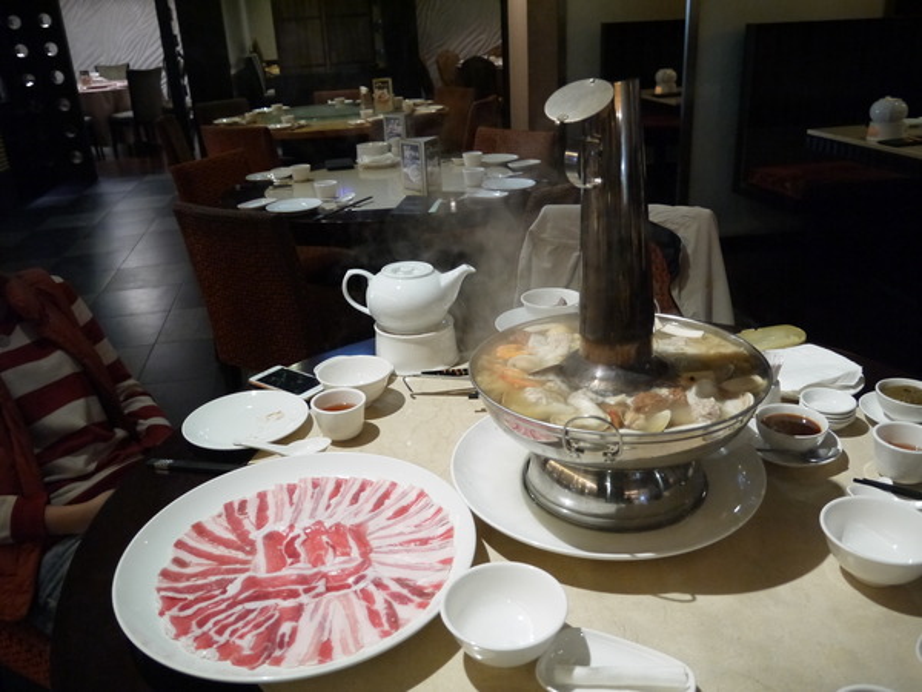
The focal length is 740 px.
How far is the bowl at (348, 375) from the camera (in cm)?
116.8
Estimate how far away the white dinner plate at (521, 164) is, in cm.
285.8
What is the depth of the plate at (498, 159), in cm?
299.0
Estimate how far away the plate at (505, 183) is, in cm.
252.7
